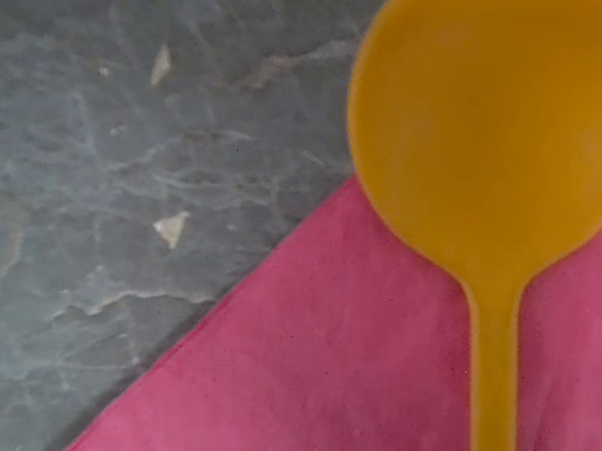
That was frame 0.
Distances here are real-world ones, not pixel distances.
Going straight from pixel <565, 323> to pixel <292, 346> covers 5 cm.
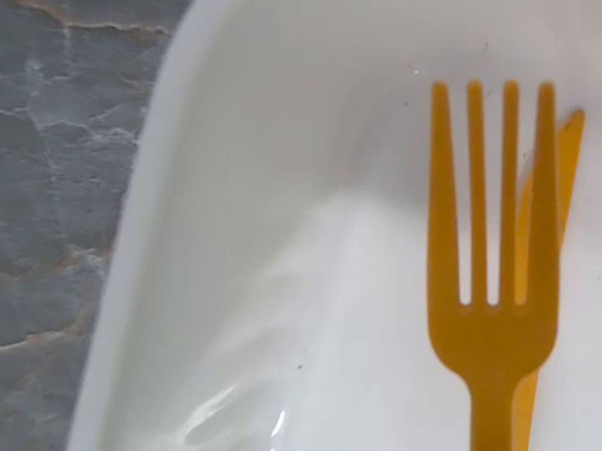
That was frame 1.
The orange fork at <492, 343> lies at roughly 8 cm from the camera.
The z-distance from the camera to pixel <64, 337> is 19 cm.
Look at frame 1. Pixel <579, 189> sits 13 cm from the camera.
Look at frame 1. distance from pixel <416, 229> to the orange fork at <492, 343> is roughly 7 cm
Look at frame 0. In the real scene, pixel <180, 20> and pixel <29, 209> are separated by 4 cm, point to point.
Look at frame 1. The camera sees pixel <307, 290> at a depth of 16 cm.
